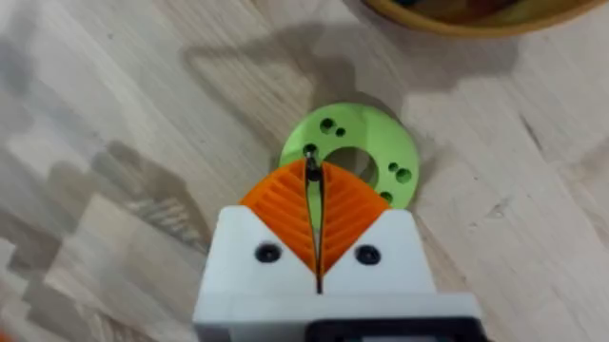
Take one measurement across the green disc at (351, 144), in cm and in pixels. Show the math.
Actual span ~ 8.0 cm
Endpoints: (298, 125), (418, 170)
Span in the image = sqrt((418 - 298)**2 + (170 - 125)**2) = 128 px
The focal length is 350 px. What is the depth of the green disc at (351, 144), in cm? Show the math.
Distance = focal length * actual span / span in the image = 350 * 8.0 / 128 = 21.9 cm
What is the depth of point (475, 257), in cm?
25.6
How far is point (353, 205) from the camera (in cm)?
16.3
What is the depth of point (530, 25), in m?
0.115
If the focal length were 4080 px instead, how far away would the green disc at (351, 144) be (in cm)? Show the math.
Distance = focal length * actual span / span in the image = 4080 * 8.0 / 128 = 255.0 cm
